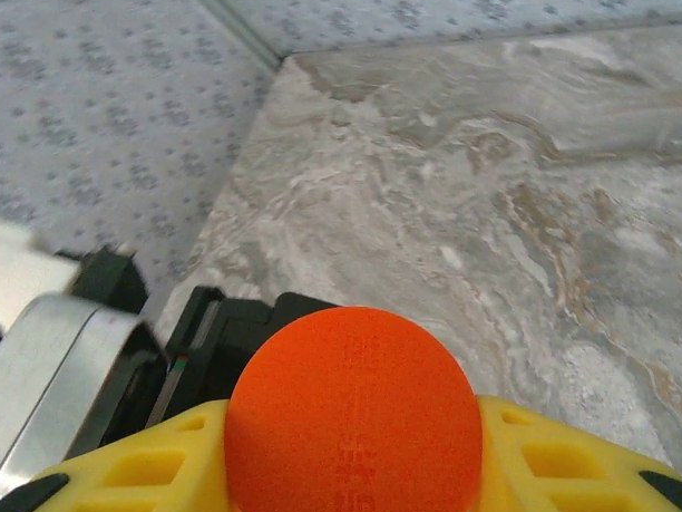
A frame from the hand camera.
more distant: the surface at [61, 187] or the surface at [223, 494]: The surface at [61, 187].
the surface at [476, 248] observed depth: 0.42 meters.
the surface at [495, 168] range from camera: 0.44 meters.
the surface at [598, 230] / the surface at [223, 494] distance: 0.38 meters.
